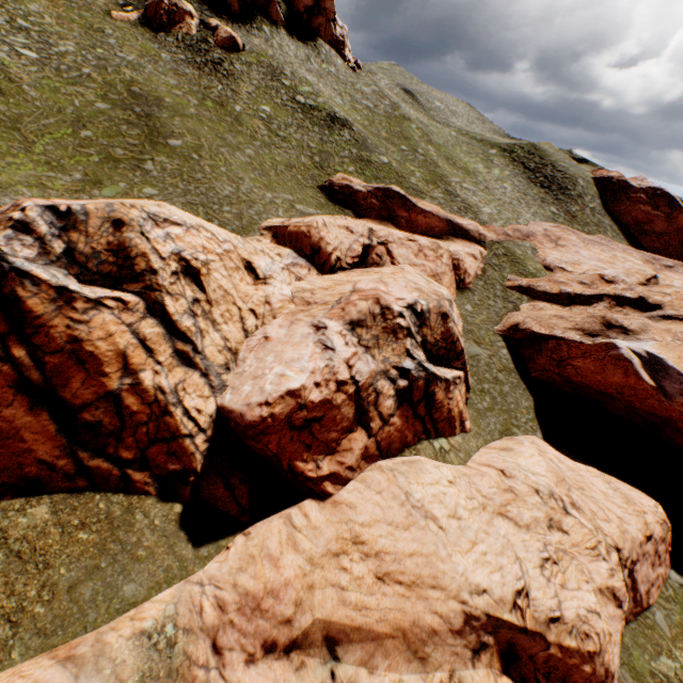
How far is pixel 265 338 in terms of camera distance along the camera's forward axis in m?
18.5

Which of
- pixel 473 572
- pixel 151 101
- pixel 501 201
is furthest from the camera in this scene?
pixel 501 201

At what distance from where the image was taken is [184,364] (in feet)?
50.2

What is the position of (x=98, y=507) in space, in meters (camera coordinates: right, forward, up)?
(-9.40, 13.23, -6.43)

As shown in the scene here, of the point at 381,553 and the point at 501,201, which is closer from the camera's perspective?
the point at 381,553

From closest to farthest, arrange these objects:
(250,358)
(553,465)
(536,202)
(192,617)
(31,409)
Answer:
(192,617), (31,409), (250,358), (553,465), (536,202)

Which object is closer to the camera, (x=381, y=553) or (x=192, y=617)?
(x=192, y=617)

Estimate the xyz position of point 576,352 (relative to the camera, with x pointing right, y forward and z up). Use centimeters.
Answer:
(1675, 2431, -80)

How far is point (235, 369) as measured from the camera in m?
17.8

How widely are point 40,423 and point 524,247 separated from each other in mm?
43142

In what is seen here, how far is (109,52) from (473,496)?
50501mm

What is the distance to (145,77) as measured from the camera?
34031 millimetres

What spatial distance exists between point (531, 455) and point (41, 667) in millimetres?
22135

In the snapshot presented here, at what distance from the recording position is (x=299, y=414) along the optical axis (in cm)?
1475

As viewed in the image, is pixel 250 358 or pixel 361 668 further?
pixel 250 358

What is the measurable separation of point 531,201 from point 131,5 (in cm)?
5765

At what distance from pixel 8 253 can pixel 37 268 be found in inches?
43.2

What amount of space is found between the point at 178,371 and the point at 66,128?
82.0 ft

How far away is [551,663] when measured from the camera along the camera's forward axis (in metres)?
12.6

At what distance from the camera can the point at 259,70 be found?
41500 millimetres

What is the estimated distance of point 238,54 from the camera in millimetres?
41156

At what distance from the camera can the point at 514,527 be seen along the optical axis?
15812mm

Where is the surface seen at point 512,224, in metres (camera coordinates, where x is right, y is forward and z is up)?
(20.80, 41.47, 14.19)
